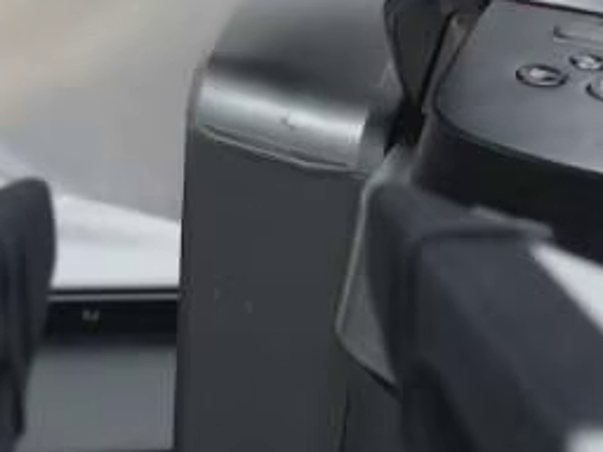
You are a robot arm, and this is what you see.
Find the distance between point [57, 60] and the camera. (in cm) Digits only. 99.8
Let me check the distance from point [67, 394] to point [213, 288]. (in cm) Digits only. 37.5
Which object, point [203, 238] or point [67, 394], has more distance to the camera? point [67, 394]
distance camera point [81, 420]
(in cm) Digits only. 75.7
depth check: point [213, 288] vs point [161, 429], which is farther point [161, 429]
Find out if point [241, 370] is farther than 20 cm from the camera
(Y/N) Y.
